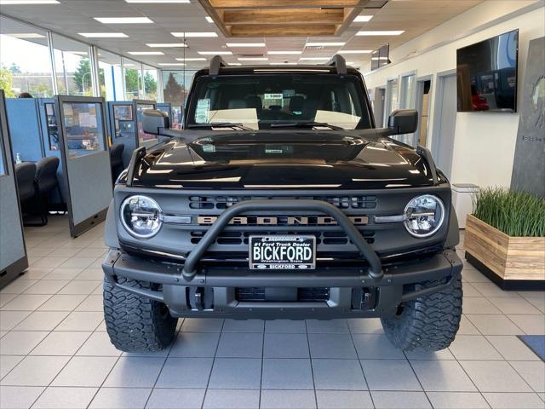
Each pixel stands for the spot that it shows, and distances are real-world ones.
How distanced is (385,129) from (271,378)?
155 cm

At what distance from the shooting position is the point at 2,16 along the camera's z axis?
8.03m

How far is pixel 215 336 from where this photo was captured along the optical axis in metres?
2.52

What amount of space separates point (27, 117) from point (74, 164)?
119 cm

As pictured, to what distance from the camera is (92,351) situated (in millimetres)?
2357

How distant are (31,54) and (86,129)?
221 inches

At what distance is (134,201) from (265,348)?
118 centimetres

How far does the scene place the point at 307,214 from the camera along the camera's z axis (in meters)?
1.64

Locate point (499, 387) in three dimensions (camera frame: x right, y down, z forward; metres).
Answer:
(1.09, 0.88, 2.05)

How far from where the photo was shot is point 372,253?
1.59 metres

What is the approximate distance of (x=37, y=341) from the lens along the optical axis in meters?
2.47

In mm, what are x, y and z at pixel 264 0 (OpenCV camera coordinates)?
(-71, -1792, 3734)

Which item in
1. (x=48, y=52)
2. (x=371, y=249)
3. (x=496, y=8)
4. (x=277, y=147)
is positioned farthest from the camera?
(x=48, y=52)

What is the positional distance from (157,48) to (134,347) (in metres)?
11.6

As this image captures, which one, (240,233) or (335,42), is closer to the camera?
(240,233)

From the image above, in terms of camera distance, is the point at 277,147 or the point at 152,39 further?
the point at 152,39

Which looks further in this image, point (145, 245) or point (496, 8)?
point (496, 8)

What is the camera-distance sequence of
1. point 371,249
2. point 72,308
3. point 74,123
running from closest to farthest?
1. point 371,249
2. point 72,308
3. point 74,123

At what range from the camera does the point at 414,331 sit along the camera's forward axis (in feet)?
6.82

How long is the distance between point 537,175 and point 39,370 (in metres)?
4.02

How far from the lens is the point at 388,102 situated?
11.7 metres

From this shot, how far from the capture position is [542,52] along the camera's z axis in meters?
3.73

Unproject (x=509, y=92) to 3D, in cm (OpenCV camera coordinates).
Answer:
(257, -121, 461)
